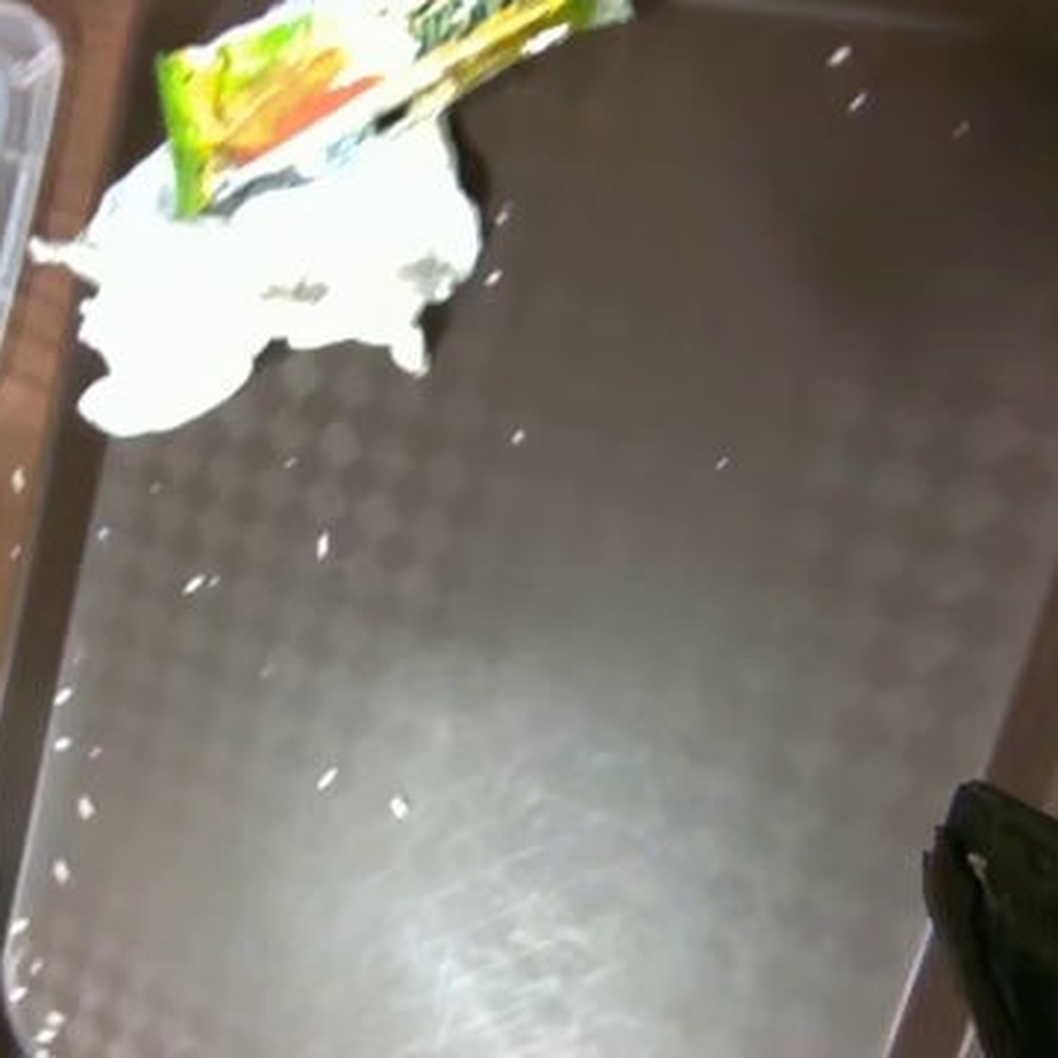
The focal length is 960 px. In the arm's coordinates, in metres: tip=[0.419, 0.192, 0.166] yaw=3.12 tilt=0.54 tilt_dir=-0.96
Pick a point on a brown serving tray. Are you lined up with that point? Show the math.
Brown serving tray: at (712, 598)
Where the gripper would land: (665, 657)
Gap right in the picture ~ 0.012 m
Gap up in the picture ~ 0.016 m
Picture right, in the arm's axes = (cos(yaw), sin(yaw)) = (cos(3.12), sin(3.12)) = (-1.000, 0.022)
Picture up, in the arm's axes = (-sin(yaw), cos(yaw)) = (-0.022, -1.000)
Move = gap right * picture right + gap up * picture up = 0.012 * (-1.000, 0.022) + 0.016 * (-0.022, -1.000) = (-0.012, -0.016) m
Goal = tip + move = (0.419, 0.192) + (-0.012, -0.016) = (0.407, 0.176) m
Length of the move = sqrt((-0.012)**2 + (-0.016)**2) = 0.02000 m
Lined up (within 0.02 m)? 0.02000 >= 0.02, so no
